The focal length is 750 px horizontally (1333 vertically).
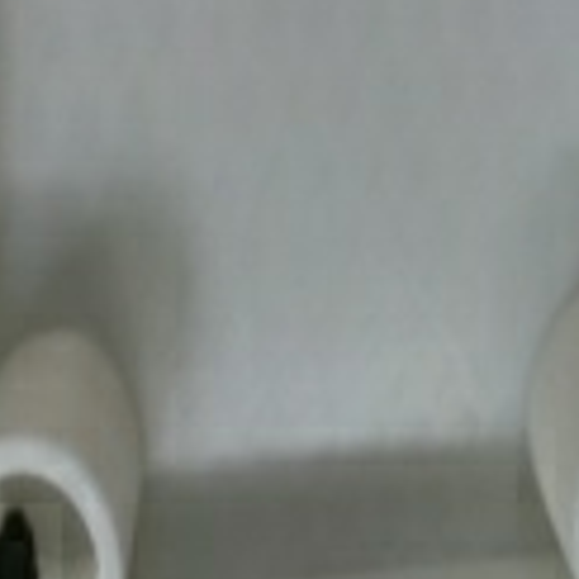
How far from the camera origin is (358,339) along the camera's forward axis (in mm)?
152

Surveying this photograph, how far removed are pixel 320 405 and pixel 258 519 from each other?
19mm

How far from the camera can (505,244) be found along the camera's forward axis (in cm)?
15.0

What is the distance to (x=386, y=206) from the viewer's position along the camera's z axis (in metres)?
0.147

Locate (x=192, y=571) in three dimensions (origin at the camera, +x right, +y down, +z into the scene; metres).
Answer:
(-0.020, 0.033, 0.159)

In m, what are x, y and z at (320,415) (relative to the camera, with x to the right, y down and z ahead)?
(0.006, 0.014, 0.155)

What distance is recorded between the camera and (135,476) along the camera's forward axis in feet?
0.475

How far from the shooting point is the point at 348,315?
15.1 cm

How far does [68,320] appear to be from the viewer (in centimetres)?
14.6

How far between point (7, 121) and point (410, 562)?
9.6 centimetres

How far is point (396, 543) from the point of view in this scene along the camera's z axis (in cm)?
16.1

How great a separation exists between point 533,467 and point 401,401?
30mm

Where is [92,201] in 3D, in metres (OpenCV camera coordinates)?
(-0.037, -0.009, 0.142)

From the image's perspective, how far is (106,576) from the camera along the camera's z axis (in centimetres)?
13.0

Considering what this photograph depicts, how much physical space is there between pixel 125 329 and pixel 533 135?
83 millimetres

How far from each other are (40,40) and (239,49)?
3.6cm

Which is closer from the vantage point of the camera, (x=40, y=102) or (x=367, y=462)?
(x=40, y=102)

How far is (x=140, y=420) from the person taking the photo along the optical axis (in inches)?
5.97

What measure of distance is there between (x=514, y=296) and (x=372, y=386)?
0.031 m
